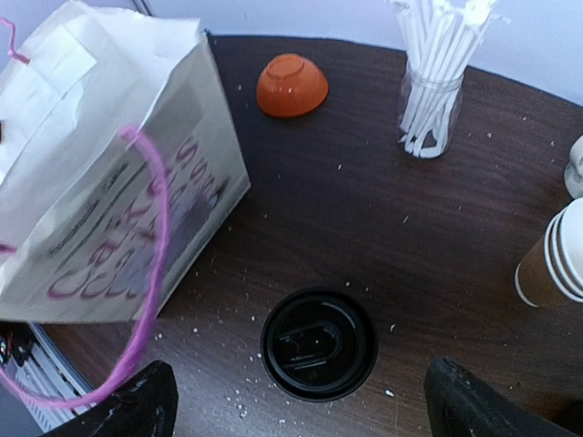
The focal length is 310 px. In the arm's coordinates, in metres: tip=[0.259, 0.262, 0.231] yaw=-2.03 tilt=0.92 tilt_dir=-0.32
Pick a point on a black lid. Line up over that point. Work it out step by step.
Black lid: at (319, 337)
Where the gripper would land: (332, 374)
Offset right in the image ~ -0.008 m
Offset up in the image ~ 0.027 m
Image right, in the arm's axes = (cos(yaw), sin(yaw)) = (cos(-2.03), sin(-2.03)) = (-0.443, -0.896)
Image up, in the arm's axes = (-sin(yaw), cos(yaw)) = (0.896, -0.443)
Move = offset right * image right + offset up * image up = -0.008 * (-0.443, -0.896) + 0.027 * (0.896, -0.443) = (0.028, -0.005) m
New position = tip + move = (0.259, 0.262) + (0.028, -0.005) = (0.287, 0.257) m
Distance to move = sqrt(0.028**2 + (-0.005)**2) = 0.028 m
Lined up to begin with (within 0.02 m)? 0.028 >= 0.02, so no
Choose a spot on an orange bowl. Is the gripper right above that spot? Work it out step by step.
Orange bowl: at (292, 86)
Where the gripper would land: (332, 374)
Offset right in the image ~ -0.035 m
Offset up in the image ~ 0.369 m
Image right, in the arm's axes = (cos(yaw), sin(yaw)) = (cos(-2.03), sin(-2.03)) = (-0.443, -0.896)
Image up, in the arm's axes = (-sin(yaw), cos(yaw)) = (0.896, -0.443)
Move = offset right * image right + offset up * image up = -0.035 * (-0.443, -0.896) + 0.369 * (0.896, -0.443) = (0.346, -0.132) m
New position = tip + move = (0.259, 0.262) + (0.346, -0.132) = (0.605, 0.130) m
Distance to move = sqrt(0.346**2 + (-0.132)**2) = 0.370 m
Lined up (within 0.02 m)? 0.370 >= 0.02, so no
